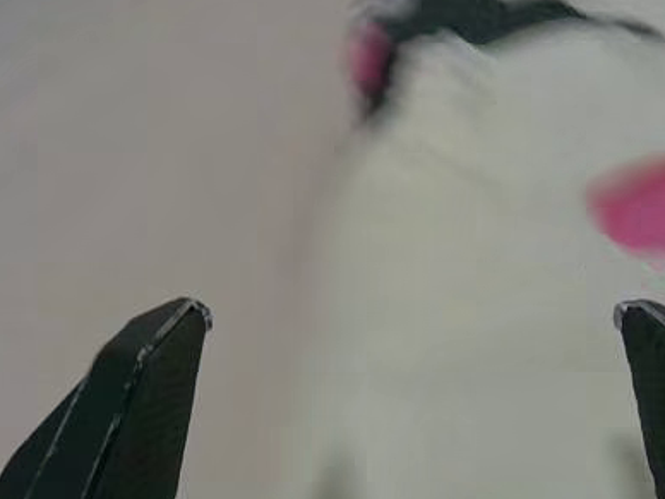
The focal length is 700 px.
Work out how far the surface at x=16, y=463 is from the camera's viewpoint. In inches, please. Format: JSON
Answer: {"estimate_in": 2.9}
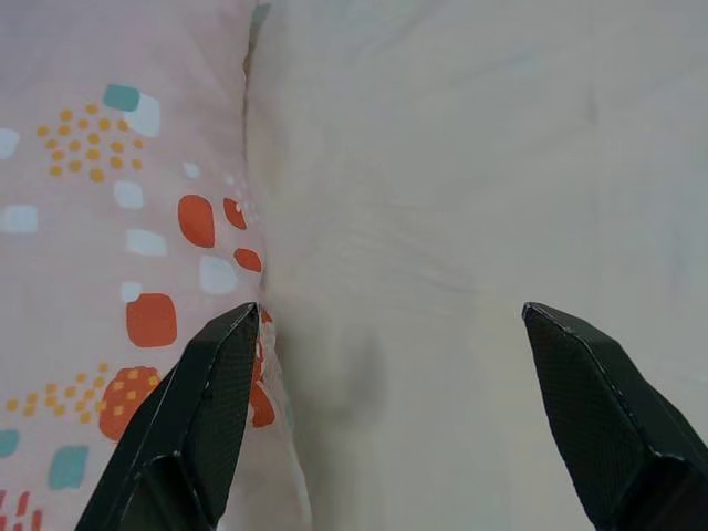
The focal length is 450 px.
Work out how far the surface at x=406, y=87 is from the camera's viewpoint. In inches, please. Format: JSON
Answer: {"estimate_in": 18.4}
